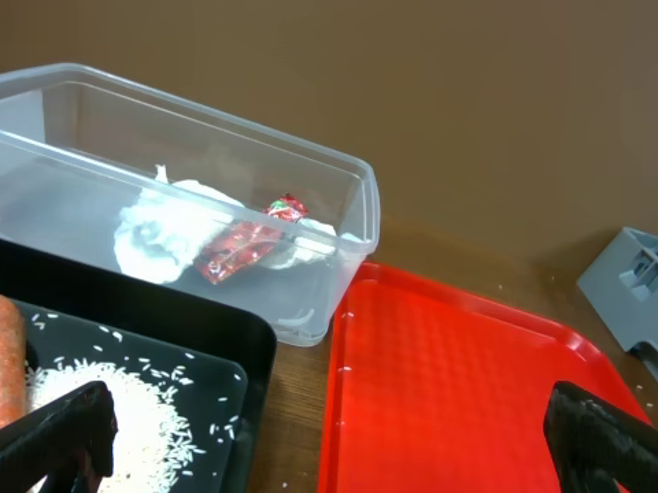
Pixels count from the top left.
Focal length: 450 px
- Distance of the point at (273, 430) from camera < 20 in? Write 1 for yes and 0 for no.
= 1
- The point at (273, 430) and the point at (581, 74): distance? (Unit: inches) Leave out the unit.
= 20.7
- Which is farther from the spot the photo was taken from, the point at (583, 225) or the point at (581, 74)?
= point at (583, 225)
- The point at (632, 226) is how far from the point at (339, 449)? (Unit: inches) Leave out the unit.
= 22.0
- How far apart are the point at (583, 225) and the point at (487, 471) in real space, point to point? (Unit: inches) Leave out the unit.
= 17.4
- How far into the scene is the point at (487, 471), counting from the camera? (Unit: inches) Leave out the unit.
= 12.0
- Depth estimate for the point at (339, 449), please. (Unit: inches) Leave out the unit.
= 11.2
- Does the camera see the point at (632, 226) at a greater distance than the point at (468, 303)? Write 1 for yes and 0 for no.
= 1
